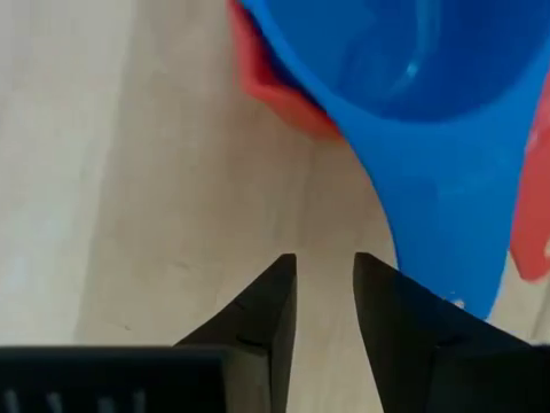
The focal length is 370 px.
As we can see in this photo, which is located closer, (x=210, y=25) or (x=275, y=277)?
(x=275, y=277)

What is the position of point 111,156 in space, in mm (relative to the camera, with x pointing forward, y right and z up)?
(127, -55, 17)

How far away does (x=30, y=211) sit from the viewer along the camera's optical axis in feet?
0.414

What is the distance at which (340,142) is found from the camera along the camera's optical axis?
0.137 metres

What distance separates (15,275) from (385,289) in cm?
12.1

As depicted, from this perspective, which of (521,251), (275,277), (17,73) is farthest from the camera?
(521,251)

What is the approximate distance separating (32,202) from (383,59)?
126 mm

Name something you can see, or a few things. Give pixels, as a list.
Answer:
- blue measuring cup (426, 69)

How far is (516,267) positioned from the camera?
15.2 cm

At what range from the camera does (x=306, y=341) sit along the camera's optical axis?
0.470 feet

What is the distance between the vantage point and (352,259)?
0.142m

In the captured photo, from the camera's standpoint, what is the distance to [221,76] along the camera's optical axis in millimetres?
129

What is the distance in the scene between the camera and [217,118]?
5.13 inches

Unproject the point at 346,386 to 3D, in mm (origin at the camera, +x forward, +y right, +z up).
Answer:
(148, 29, -73)

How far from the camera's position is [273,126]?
13.3 cm

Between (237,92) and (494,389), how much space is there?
4.49 inches

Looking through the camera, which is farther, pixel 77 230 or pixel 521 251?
pixel 521 251

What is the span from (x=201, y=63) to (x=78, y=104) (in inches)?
1.66
